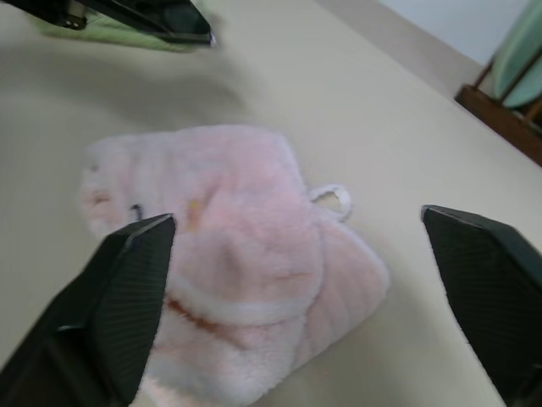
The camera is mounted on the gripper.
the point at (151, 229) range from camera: 0.084 meters
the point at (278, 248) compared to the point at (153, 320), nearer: The point at (153, 320)
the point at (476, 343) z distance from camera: 0.076 meters
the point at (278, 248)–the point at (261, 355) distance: 0.054 meters
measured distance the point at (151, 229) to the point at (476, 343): 0.082 meters
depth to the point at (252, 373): 0.148 meters
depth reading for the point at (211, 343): 0.153 meters
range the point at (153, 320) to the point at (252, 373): 0.085 meters
